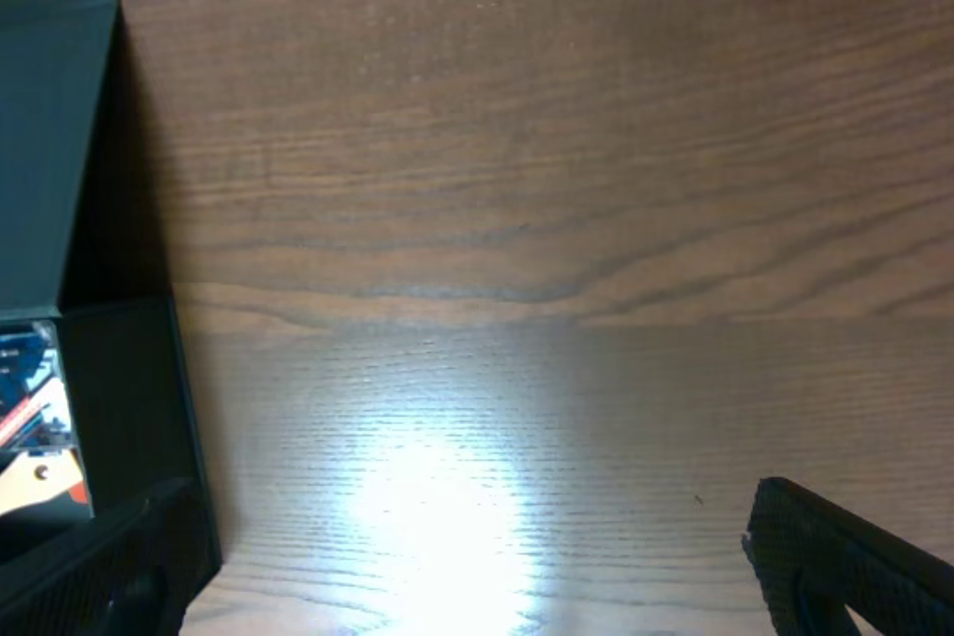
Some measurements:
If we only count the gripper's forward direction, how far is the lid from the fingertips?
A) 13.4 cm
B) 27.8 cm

B

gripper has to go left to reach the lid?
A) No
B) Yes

B

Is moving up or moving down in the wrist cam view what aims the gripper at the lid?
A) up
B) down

A

